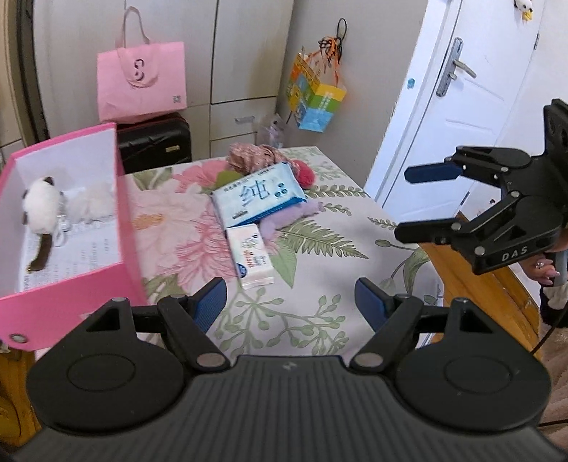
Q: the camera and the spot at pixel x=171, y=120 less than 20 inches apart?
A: no
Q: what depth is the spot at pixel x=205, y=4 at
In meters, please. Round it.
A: The camera is 0.68 meters from the spot at pixel x=205, y=4.
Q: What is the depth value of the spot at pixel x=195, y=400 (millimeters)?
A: 48 millimeters.
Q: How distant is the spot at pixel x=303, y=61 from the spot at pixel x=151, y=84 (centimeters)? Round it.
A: The distance is about 53 centimeters.
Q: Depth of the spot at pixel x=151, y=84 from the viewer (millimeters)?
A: 703 millimeters or so.
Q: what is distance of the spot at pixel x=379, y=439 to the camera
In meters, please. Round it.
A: Approximately 0.04 meters.
